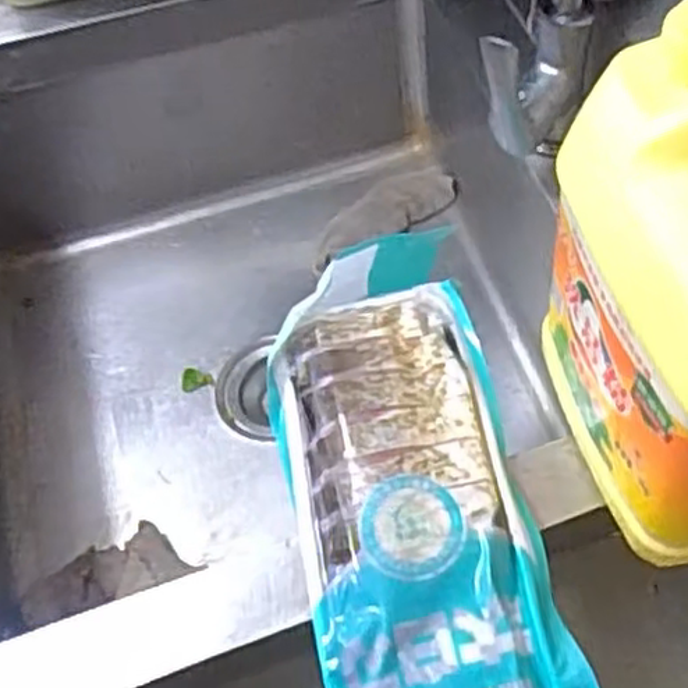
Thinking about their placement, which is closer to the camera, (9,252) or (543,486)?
(543,486)

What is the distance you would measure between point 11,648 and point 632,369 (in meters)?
0.396

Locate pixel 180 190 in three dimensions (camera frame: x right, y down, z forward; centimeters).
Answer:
(-18.0, -17.3, 101.8)

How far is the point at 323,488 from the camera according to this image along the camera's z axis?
0.554 m

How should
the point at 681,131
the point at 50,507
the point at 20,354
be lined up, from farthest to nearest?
1. the point at 20,354
2. the point at 50,507
3. the point at 681,131

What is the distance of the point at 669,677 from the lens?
0.595 metres

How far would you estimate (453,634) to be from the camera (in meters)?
0.497

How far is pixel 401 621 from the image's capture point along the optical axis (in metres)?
0.503

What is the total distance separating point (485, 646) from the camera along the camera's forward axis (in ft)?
1.603

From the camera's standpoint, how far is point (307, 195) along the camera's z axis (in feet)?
3.320

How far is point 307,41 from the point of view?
2.936 feet

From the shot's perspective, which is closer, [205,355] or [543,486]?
[543,486]

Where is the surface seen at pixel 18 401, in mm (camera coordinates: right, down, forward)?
(-316, 55, 931)

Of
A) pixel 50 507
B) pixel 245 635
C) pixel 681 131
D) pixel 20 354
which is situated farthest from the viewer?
pixel 20 354

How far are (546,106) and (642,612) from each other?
371 mm

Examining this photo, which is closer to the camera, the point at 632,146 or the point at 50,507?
the point at 632,146

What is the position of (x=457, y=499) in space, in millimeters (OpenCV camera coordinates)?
(69, 93, 533)

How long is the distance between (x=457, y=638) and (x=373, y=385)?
0.162 metres

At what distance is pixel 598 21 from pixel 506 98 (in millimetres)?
85

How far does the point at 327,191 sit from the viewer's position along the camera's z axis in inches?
40.61

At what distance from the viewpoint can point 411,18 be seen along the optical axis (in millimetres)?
881

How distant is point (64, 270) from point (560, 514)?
672 millimetres

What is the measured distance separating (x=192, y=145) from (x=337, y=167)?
6.62 inches
